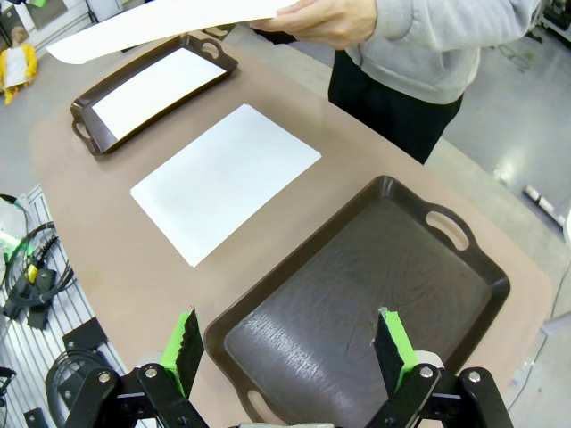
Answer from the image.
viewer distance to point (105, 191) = 22 inches.
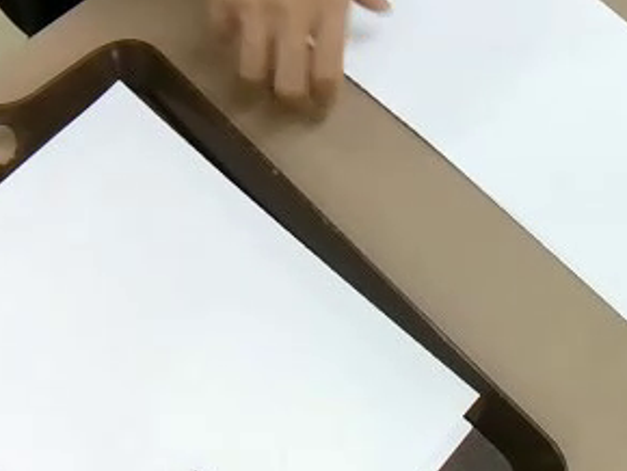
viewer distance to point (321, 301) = 18 inches.
